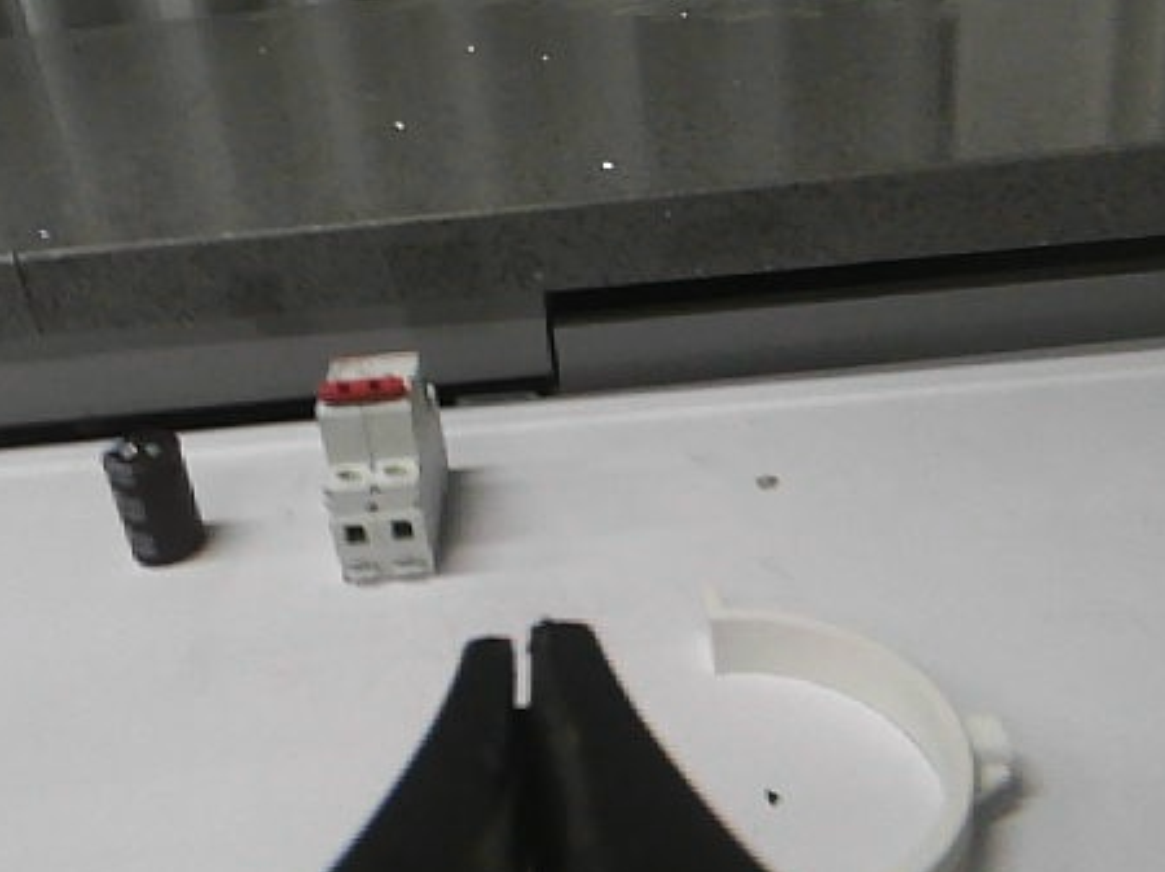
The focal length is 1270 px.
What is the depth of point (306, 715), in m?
0.42
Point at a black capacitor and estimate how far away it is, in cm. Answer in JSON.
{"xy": [148, 477], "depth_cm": 48.9}
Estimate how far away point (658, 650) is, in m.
0.42
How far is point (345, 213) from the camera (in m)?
0.56
